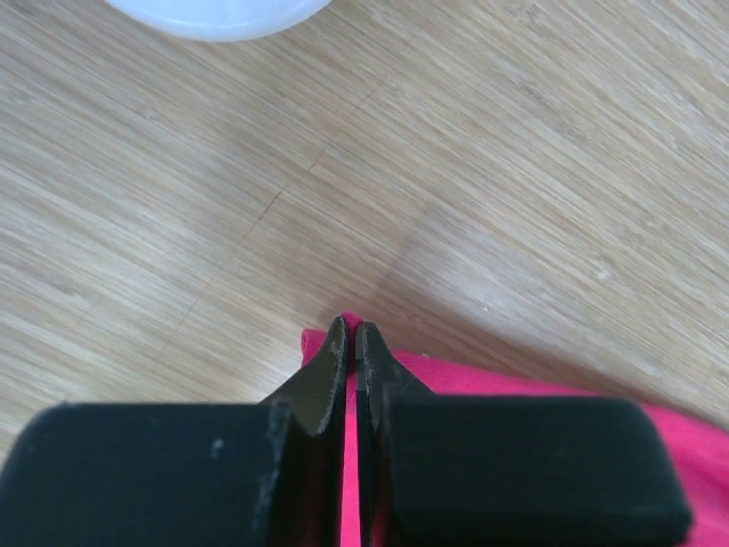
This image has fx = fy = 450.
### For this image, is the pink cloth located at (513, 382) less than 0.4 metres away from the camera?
Yes

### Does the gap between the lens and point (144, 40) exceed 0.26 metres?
No

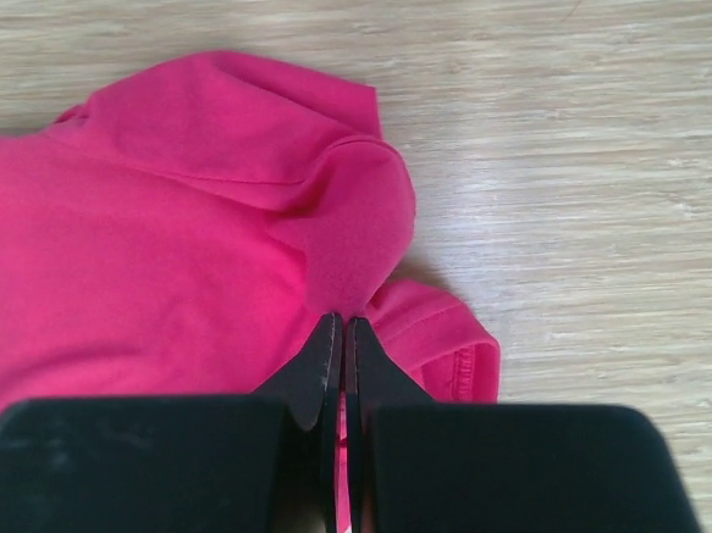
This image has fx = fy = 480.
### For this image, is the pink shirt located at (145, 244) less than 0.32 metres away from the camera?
Yes

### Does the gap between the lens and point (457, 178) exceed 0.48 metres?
No

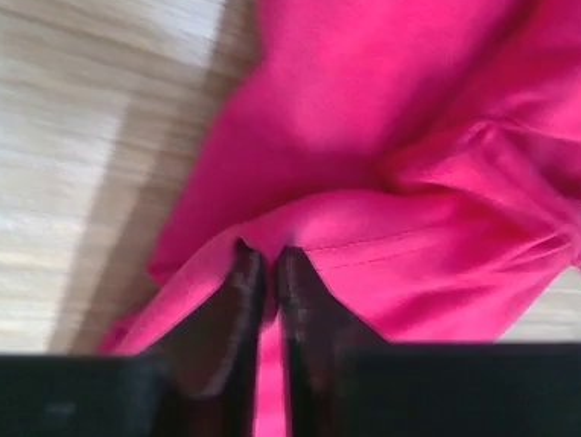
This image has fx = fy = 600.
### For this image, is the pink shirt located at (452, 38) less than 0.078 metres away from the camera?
No

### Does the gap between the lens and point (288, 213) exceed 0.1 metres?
Yes

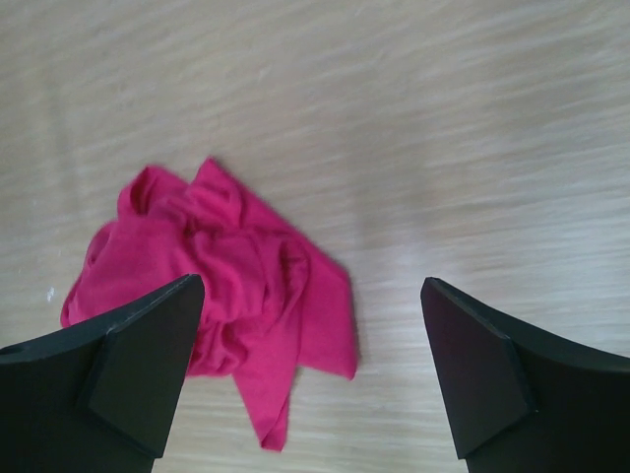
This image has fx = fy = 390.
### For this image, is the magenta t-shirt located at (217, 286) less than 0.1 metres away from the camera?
No

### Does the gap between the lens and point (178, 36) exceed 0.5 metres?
No

